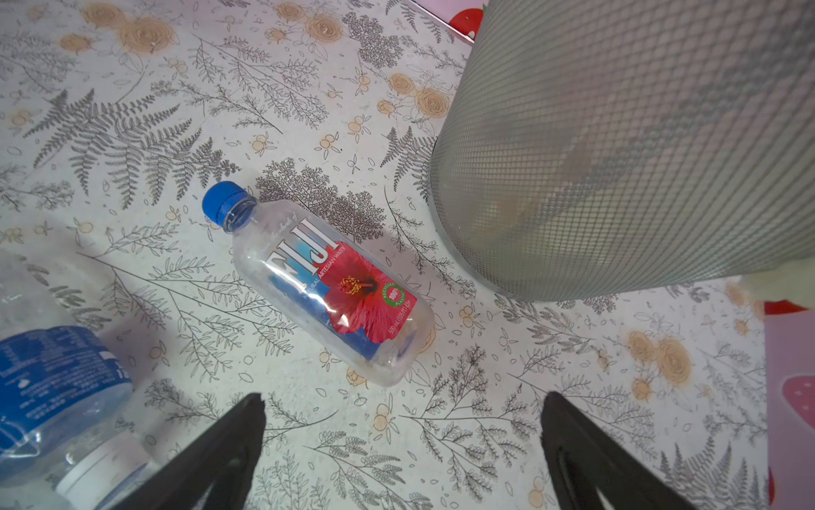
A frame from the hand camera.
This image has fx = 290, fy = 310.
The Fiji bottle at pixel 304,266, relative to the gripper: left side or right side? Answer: Left.
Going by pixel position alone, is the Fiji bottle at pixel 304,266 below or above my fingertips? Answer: Above.
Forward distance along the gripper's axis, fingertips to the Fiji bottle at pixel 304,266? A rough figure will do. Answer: 4 in.
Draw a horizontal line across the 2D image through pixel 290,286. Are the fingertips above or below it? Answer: Below.
